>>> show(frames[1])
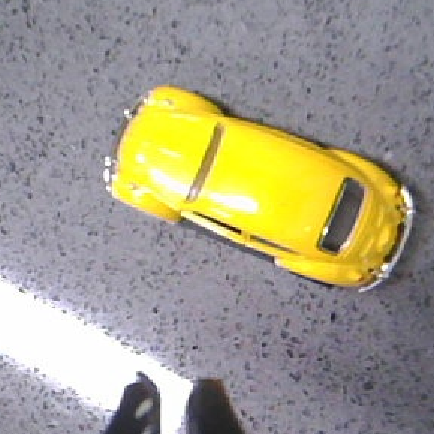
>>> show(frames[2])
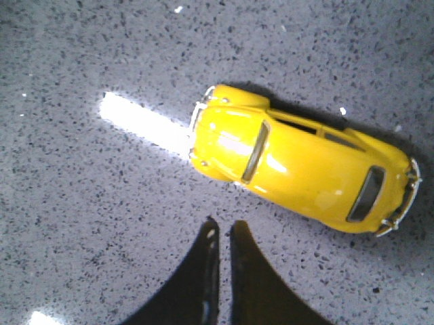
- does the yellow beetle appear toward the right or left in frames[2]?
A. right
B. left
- A
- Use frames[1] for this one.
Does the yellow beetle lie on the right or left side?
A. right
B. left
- A
